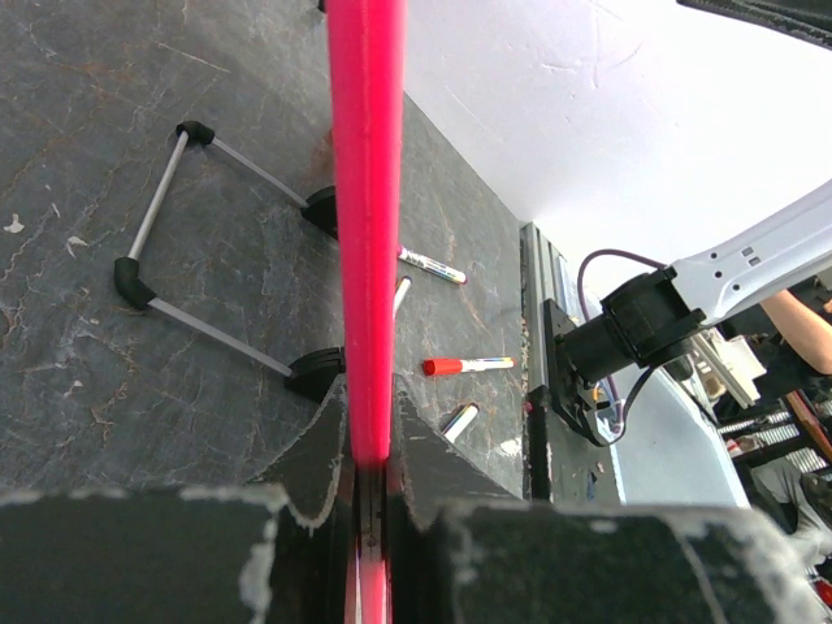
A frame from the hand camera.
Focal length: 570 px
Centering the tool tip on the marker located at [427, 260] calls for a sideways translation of 0.044 m right.
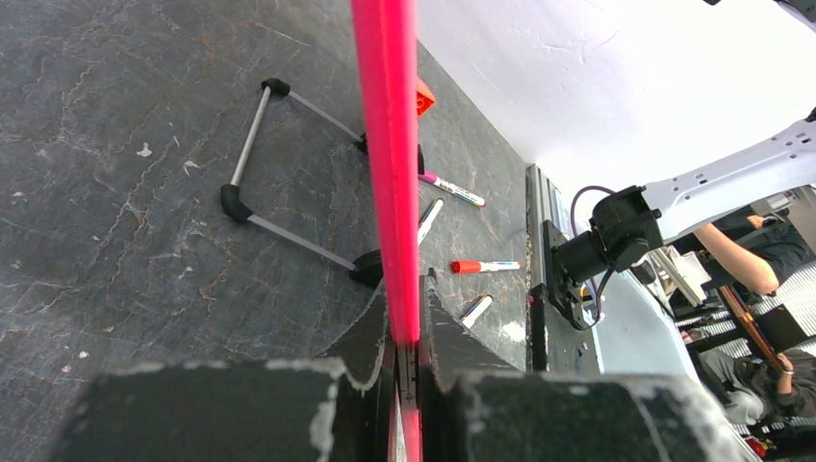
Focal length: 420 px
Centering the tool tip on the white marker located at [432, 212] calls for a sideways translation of 0.021 m right.
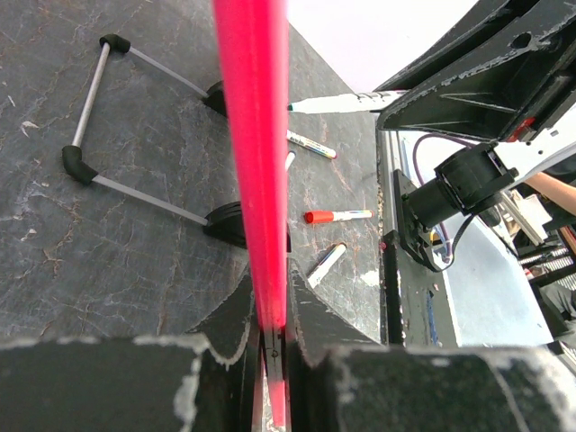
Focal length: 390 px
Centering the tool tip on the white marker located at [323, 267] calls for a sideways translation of 0.041 m right.
